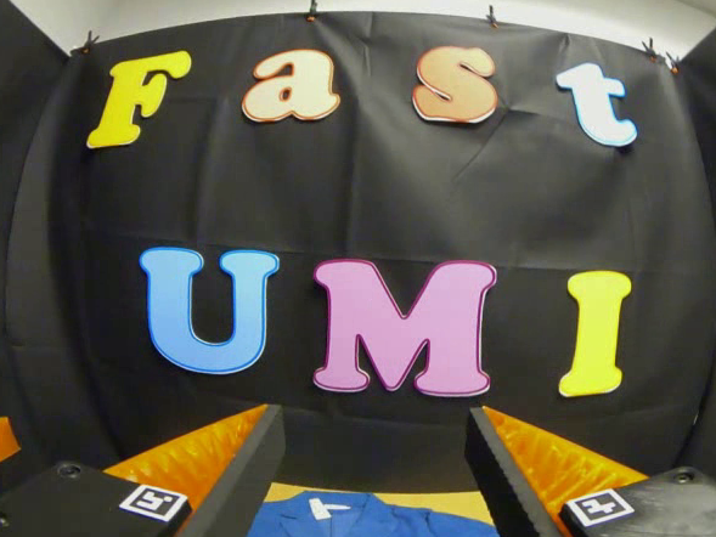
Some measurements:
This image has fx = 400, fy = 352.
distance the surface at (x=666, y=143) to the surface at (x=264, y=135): 103.8 cm.
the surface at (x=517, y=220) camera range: 74.4 cm.
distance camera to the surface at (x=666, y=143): 73.8 cm.
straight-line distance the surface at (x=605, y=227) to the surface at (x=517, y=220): 22.1 cm.
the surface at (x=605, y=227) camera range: 72.8 cm.
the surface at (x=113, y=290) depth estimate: 78.2 cm.
